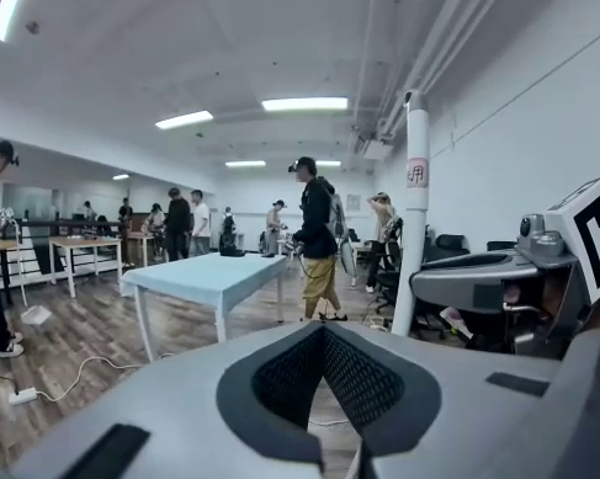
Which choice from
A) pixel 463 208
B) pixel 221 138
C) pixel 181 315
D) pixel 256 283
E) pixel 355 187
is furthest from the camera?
pixel 355 187

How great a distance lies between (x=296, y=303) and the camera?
8.384 feet

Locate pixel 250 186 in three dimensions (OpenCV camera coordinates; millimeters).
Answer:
(-1715, -1809, 6216)

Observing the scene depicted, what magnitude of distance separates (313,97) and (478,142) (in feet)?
6.704

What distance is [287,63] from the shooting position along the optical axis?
212.7cm

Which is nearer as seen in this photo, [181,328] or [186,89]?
[181,328]

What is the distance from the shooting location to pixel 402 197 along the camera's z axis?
3303mm

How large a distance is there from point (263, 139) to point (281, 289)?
4.243 metres

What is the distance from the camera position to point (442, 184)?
1885mm

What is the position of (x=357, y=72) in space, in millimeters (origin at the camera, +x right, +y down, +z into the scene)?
(821, -2555, 2132)

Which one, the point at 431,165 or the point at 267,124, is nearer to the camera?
the point at 431,165

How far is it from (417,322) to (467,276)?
6.501 feet

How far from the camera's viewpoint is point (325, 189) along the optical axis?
159.2 centimetres

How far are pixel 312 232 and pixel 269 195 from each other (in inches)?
193.88

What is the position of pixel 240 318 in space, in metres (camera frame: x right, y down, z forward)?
(-0.697, 0.918, 2.070)

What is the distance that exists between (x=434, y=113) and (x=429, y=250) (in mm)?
1957

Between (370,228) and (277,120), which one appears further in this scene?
(370,228)

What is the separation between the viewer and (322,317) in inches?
84.76

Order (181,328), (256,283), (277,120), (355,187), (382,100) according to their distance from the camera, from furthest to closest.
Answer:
(355,187) → (277,120) → (382,100) → (181,328) → (256,283)

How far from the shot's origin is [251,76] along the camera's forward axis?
7.977 ft

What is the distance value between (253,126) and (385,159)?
3.507 meters

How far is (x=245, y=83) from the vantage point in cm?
257.7

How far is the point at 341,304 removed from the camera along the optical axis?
251.8 centimetres
